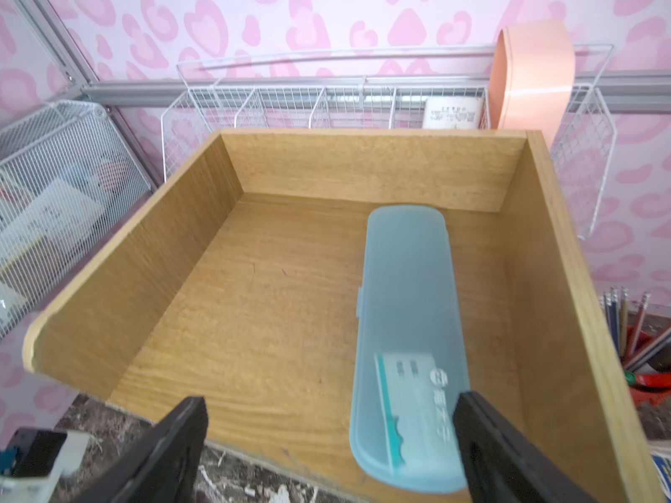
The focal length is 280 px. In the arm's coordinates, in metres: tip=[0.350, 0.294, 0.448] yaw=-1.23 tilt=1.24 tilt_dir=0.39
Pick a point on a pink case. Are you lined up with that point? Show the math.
Pink case: at (534, 60)
Spot straight below the gripper: (360, 475)
Error right in the image: about 0.170 m
Error up in the image: about 0.240 m
Image right, in the arm's axes = (cos(yaw), sin(yaw)) = (cos(-1.23), sin(-1.23)) = (0.334, -0.942)
Image up, in the arm's axes = (-sin(yaw), cos(yaw)) = (0.942, 0.334)
Move = error right * image right + error up * image up = 0.170 * (0.334, -0.942) + 0.240 * (0.942, 0.334) = (0.283, -0.080) m
New position = tip + move = (0.350, 0.294) + (0.283, -0.080) = (0.633, 0.214) m
Distance to move = sqrt(0.283^2 + (-0.080)^2) = 0.294 m
Lined up (within 0.02 m)? 0.294 >= 0.02, so no
